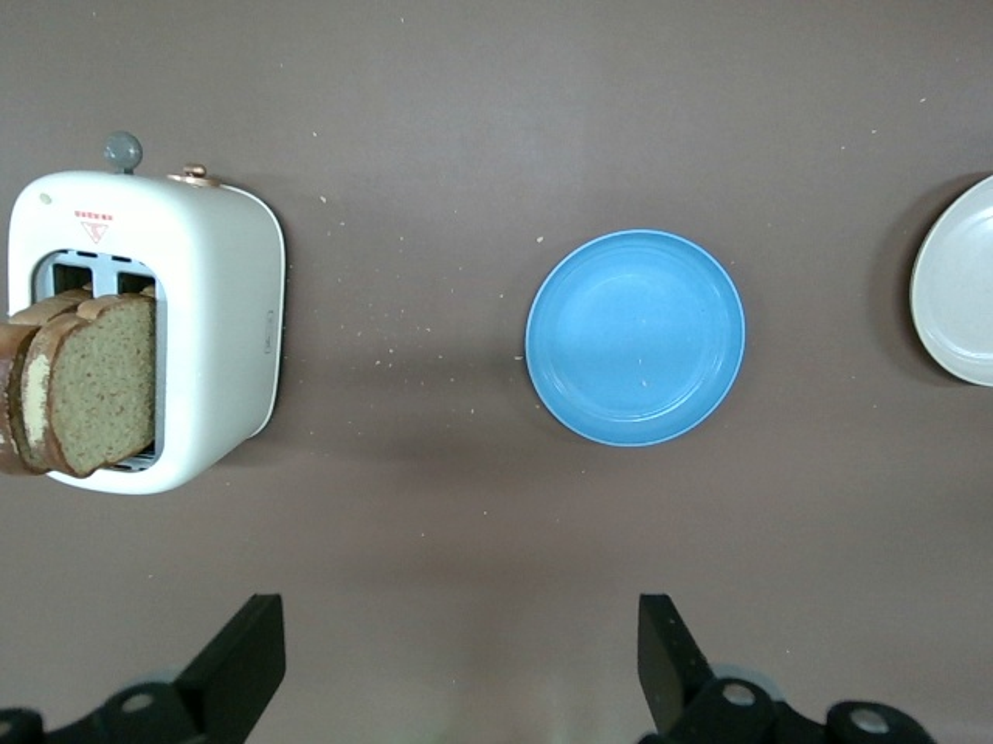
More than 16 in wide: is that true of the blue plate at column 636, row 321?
No
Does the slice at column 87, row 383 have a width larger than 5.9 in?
No
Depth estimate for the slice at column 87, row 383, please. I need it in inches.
Roughly 14.3 in from the viewpoint.
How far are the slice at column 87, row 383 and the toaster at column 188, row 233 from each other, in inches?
It's about 4.4 in.
